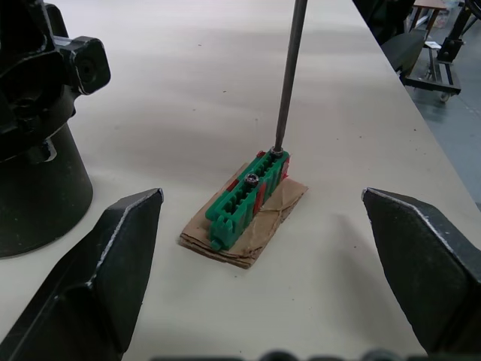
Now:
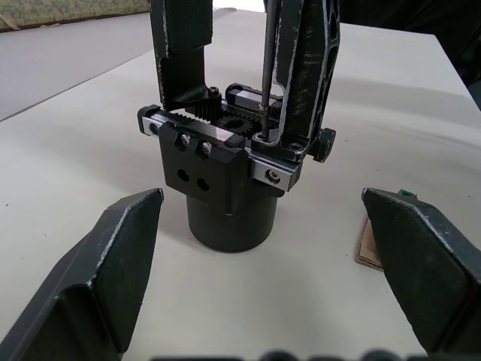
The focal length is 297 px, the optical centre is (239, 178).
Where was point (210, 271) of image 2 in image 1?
out of view
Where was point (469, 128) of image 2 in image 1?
[364, 68]
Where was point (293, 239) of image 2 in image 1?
hidden
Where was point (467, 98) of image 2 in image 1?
[365, 40]
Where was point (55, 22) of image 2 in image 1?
out of view
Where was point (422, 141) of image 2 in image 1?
[311, 85]
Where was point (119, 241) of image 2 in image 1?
on the gripper
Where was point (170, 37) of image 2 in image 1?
out of view
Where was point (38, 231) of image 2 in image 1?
out of view
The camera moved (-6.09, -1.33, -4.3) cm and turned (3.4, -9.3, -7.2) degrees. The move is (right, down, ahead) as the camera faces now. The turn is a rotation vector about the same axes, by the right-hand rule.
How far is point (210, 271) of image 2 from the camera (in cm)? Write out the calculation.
Same point in image 1: out of view, so can't triangulate
Depth ≈ 14.0 cm
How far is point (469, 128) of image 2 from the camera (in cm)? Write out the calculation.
Same point in image 1: (364, 68)
Lens distortion: too large to triangulate
Depth ≈ 26.0 cm
